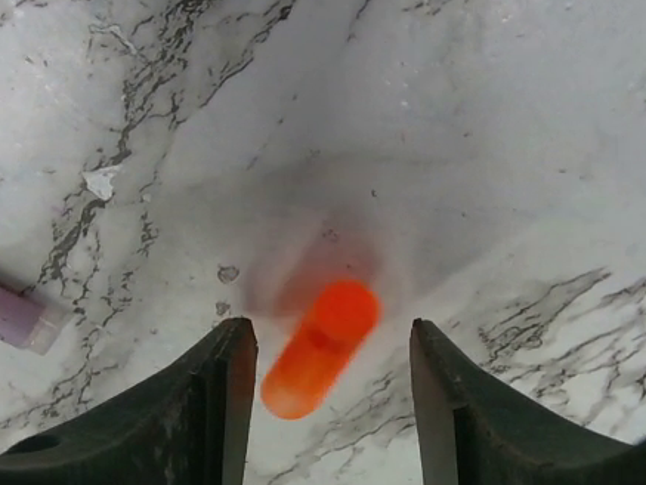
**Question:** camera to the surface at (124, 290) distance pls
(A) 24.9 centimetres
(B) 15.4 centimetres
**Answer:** B

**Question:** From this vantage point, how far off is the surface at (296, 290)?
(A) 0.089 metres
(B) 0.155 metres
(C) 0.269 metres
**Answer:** B

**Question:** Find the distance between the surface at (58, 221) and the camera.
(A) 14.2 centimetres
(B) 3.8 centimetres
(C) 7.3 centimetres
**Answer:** A

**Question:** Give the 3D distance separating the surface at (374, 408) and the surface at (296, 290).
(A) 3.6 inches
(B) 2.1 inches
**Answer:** B

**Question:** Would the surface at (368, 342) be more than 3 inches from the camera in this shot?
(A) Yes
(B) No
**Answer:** A

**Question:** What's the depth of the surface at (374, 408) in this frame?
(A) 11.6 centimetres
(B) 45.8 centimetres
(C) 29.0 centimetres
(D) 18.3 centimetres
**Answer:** D

